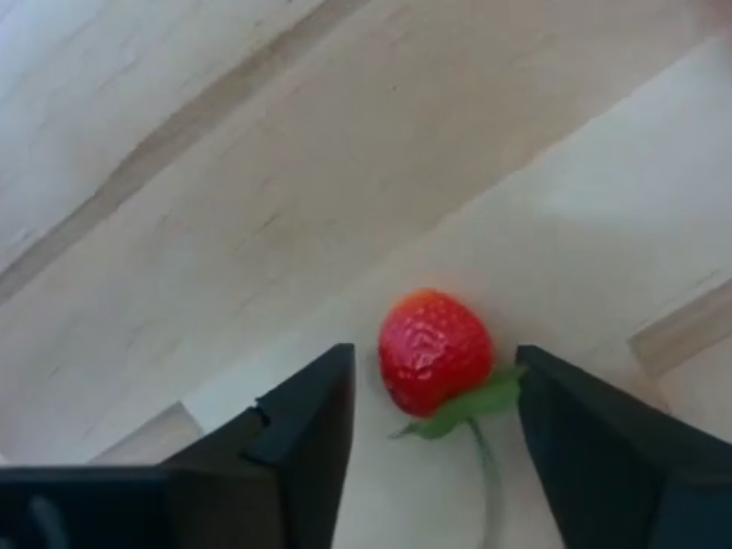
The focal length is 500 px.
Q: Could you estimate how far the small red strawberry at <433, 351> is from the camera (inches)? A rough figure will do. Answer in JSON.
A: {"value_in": 4}
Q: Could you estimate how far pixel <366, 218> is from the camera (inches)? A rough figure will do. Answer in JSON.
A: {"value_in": 4}
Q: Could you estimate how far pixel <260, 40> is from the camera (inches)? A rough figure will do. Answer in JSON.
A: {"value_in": 4}
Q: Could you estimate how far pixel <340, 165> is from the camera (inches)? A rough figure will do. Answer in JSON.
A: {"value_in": 4}
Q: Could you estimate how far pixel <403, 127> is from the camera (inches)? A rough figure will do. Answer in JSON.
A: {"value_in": 4}
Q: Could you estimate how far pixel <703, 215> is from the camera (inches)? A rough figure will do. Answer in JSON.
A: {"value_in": 4}
